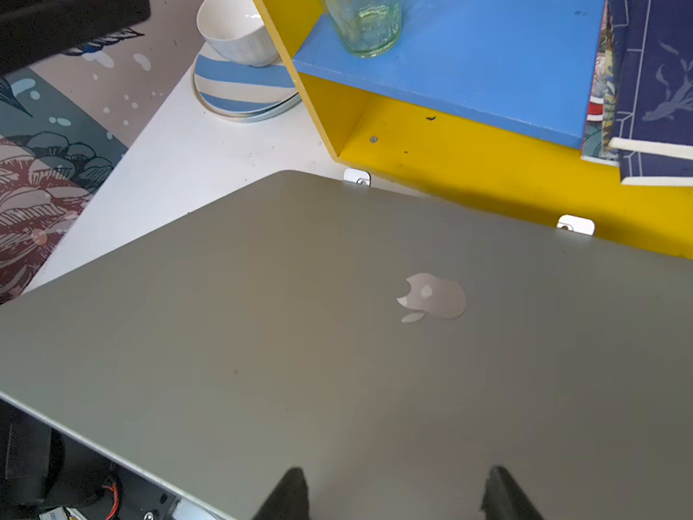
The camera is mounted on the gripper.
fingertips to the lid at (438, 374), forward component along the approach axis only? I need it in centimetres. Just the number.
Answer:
4.9
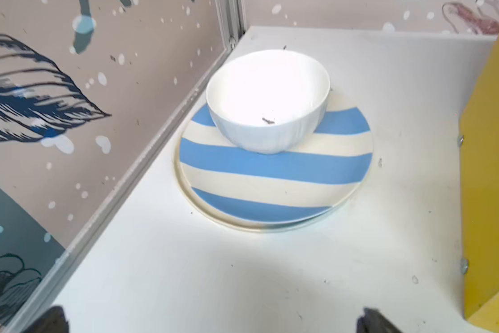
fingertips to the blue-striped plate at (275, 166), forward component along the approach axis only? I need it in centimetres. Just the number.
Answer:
20.7
